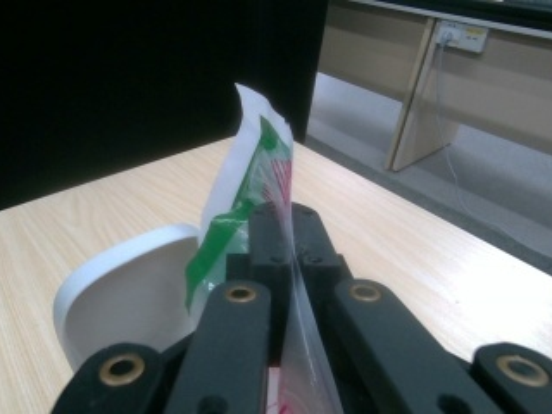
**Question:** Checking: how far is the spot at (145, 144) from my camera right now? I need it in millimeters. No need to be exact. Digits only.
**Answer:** 954

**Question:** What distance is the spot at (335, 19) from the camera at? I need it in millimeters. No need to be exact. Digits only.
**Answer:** 1830

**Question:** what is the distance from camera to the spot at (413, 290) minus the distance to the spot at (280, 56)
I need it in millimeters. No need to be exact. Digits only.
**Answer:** -852

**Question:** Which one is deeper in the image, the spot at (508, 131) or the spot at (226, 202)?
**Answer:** spot at (508, 131)

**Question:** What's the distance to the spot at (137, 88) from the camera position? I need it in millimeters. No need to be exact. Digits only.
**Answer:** 873

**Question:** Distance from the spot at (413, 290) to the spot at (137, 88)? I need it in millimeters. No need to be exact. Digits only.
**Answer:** 772

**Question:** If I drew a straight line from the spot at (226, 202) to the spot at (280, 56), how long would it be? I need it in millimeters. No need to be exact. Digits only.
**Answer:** 1194

